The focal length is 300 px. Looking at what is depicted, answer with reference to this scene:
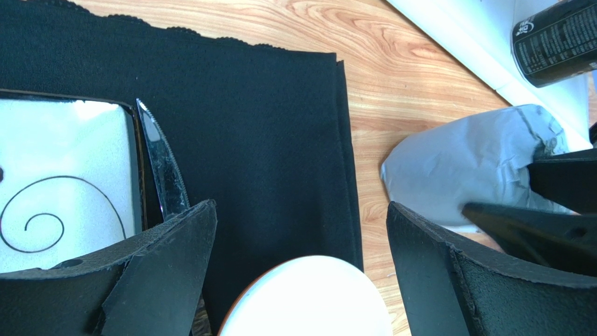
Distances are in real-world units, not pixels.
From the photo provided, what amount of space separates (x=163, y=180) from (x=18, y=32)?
0.370ft

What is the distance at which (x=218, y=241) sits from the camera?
207 mm

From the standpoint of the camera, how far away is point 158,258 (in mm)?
87

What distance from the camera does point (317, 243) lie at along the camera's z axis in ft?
0.79

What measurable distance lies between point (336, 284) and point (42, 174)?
0.18 meters

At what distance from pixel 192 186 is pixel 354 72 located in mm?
193

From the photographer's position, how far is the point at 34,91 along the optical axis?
170 millimetres

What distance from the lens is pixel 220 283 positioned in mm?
202

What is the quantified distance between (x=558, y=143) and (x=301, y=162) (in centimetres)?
18.9

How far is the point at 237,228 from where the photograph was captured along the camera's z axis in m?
0.21

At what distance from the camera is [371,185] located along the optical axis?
0.29 metres

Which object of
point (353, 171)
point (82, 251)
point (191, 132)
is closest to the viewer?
point (82, 251)

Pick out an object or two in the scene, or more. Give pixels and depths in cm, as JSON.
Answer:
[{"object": "black mat", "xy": [266, 105], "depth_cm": 23.6}]

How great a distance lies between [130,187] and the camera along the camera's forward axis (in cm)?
17.1

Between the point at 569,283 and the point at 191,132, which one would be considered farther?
the point at 191,132

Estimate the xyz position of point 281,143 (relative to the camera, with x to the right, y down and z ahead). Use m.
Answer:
(-0.016, -0.021, 0.239)

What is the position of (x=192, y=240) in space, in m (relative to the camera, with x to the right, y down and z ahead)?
(-0.041, 0.026, 0.114)

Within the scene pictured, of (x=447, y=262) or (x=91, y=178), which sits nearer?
(x=447, y=262)
